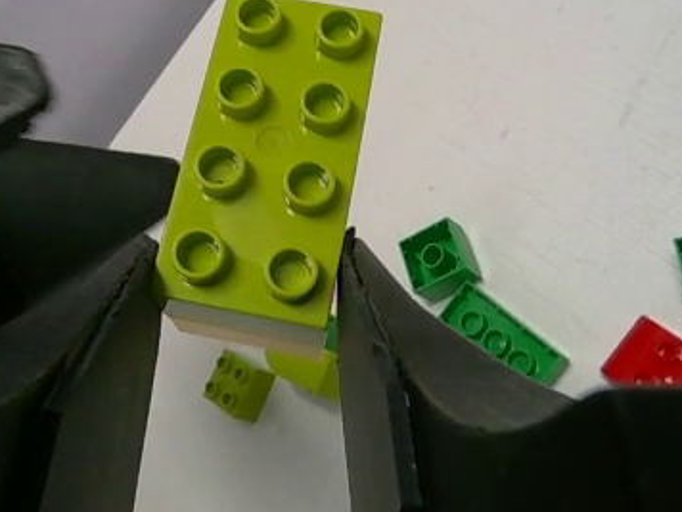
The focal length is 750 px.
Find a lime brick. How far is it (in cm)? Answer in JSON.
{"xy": [253, 236], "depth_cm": 13.2}
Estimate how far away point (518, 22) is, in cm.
44.6
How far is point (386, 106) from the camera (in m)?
0.485
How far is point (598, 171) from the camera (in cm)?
37.9
